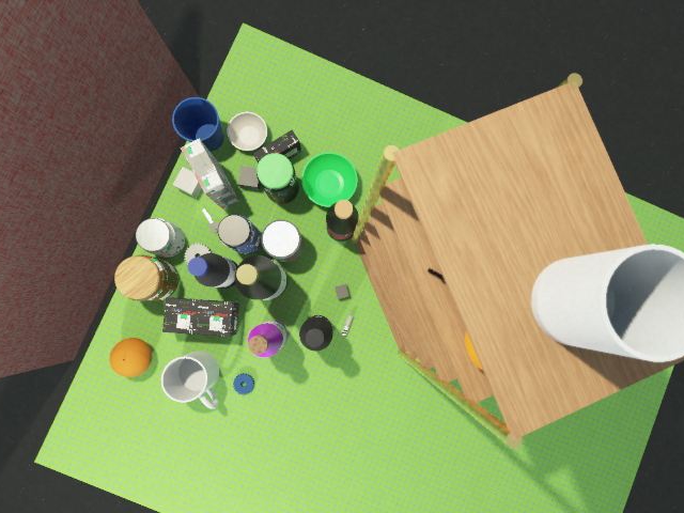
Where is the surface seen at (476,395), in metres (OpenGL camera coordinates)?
(0.141, -0.147, -0.548)

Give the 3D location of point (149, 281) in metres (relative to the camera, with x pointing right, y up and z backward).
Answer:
(-0.345, -0.045, -0.966)

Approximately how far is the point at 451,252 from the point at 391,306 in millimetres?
539

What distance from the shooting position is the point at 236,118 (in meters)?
1.09

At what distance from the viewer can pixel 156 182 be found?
6.094 ft

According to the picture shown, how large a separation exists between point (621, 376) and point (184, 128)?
89.7 cm

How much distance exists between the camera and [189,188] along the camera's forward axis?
3.485ft

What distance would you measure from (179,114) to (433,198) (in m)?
0.74

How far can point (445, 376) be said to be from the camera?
681mm

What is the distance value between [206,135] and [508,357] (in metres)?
0.87

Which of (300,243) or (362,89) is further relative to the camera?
(362,89)

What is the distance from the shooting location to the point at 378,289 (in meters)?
1.09

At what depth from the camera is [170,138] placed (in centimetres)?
181.5

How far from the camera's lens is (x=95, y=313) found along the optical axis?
183.2 cm

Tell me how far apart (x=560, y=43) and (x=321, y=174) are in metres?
1.37

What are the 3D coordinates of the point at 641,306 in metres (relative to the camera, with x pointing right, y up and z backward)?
(0.224, -0.037, -0.382)

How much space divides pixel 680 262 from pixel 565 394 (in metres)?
0.15

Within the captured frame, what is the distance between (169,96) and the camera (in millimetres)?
1676

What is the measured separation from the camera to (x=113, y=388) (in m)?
1.07
